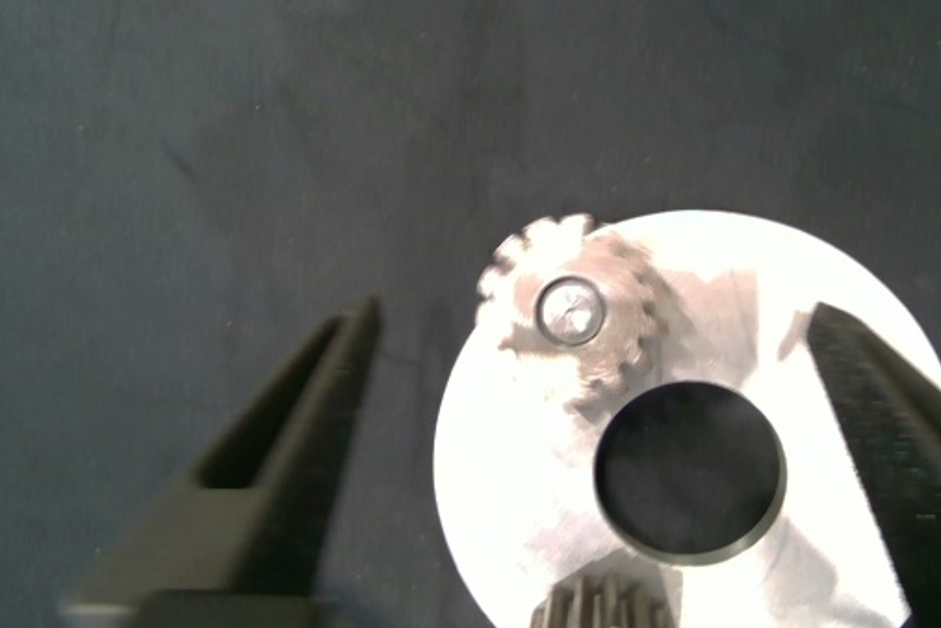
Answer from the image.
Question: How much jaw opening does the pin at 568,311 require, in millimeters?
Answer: Something like 16 millimeters.

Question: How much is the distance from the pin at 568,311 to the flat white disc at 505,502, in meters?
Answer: They're about 0.058 meters apart.

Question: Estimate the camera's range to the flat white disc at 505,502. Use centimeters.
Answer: It's 16.4 centimeters away.

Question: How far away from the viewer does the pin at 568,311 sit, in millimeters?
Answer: The depth is 141 millimeters.

